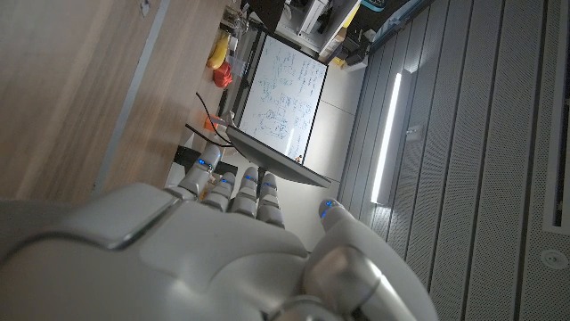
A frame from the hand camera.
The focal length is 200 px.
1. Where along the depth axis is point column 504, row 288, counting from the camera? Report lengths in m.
around 0.97 m
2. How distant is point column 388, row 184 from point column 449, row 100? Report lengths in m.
around 0.73 m
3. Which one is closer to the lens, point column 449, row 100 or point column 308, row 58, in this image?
point column 449, row 100
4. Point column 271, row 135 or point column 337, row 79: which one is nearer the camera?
point column 271, row 135
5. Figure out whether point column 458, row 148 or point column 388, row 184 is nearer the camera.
point column 458, row 148
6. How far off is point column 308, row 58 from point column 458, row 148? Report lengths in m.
around 1.52 m
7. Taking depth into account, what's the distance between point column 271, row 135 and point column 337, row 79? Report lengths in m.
around 1.16 m
